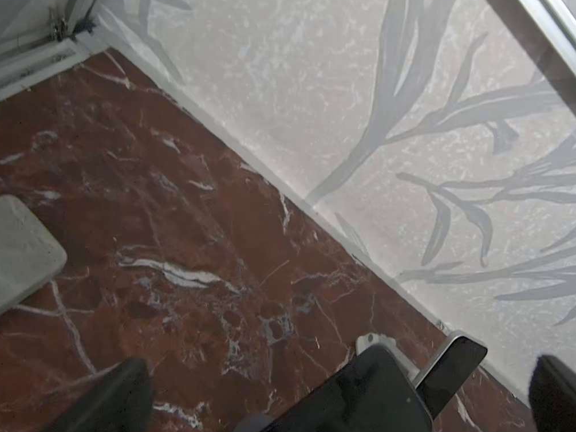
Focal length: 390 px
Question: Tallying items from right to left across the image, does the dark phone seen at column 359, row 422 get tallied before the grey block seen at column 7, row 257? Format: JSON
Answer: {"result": "yes"}

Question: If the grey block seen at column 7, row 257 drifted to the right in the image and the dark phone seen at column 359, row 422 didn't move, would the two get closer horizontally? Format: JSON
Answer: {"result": "yes"}

